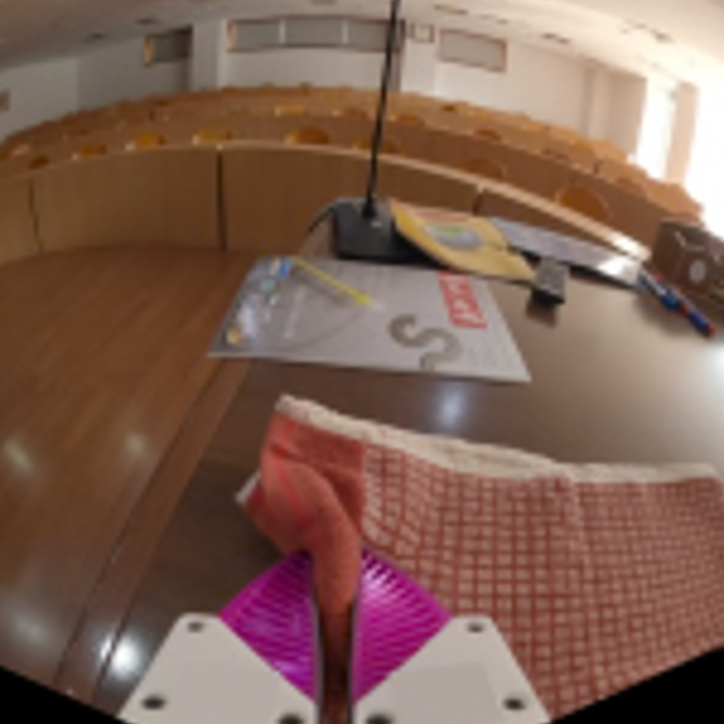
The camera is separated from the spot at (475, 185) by 185.9 cm.
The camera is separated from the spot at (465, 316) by 43.9 cm.
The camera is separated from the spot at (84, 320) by 201.8 cm.
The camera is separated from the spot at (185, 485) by 24.1 cm.
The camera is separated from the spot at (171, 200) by 262.0 cm.
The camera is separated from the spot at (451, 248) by 58.8 cm.
